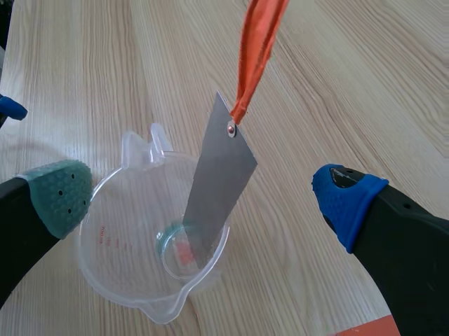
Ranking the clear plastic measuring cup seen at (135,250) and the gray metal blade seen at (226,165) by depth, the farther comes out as the clear plastic measuring cup.
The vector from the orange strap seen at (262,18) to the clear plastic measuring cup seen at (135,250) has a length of 220 mm.
